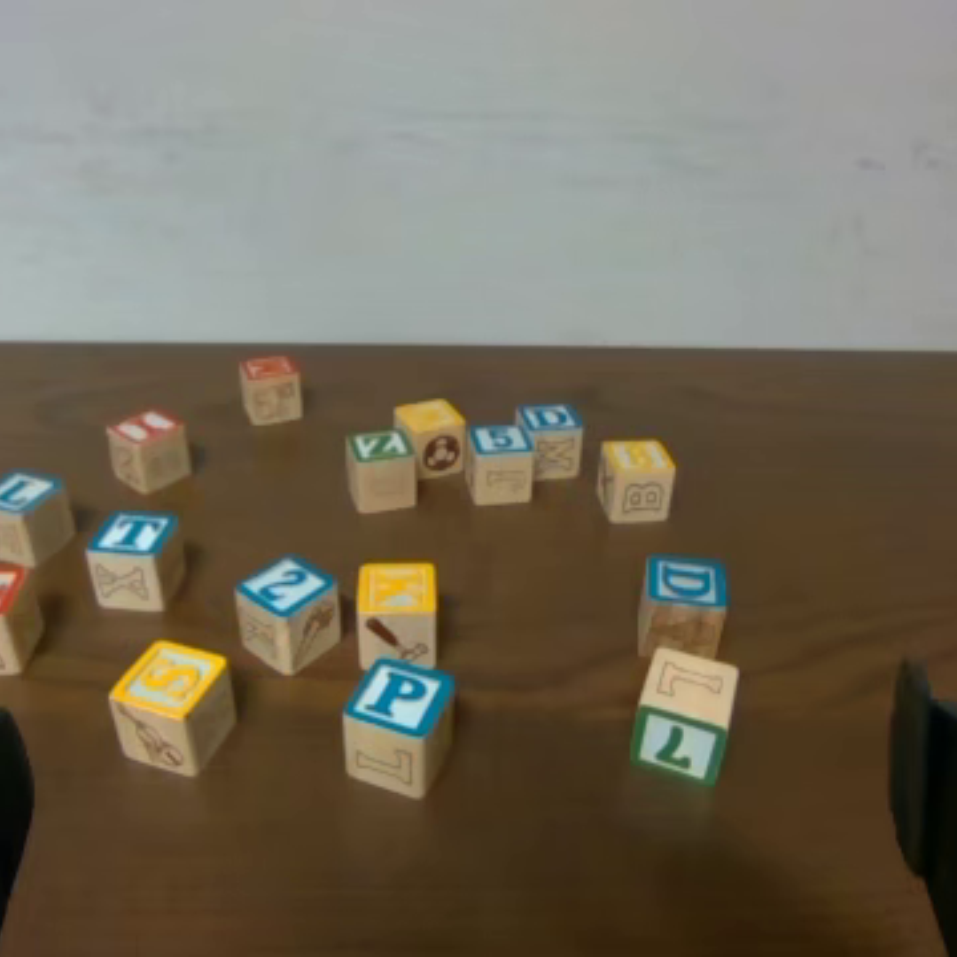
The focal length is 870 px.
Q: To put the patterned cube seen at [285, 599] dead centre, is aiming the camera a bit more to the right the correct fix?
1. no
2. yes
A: 1
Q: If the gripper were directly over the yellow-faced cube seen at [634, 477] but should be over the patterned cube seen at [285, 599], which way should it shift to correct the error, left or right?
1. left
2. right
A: 1
